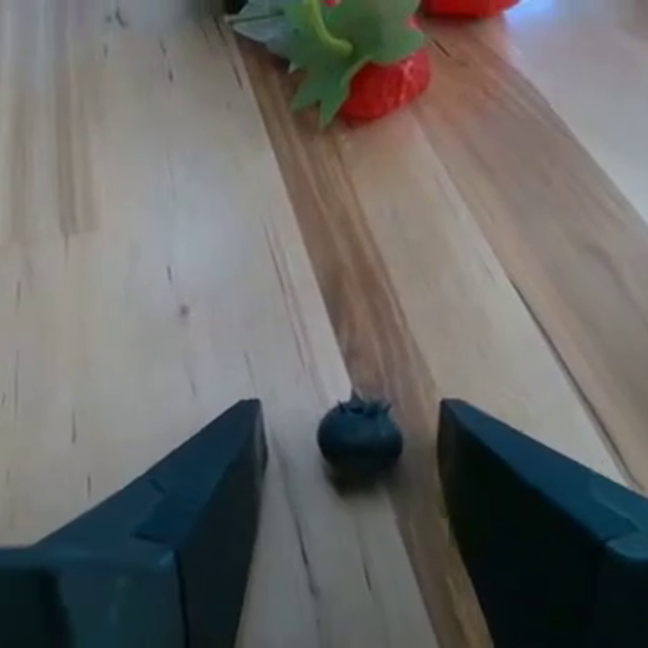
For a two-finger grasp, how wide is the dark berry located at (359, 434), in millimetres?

Around 14 mm.

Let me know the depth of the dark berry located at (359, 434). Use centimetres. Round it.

Around 10 cm.

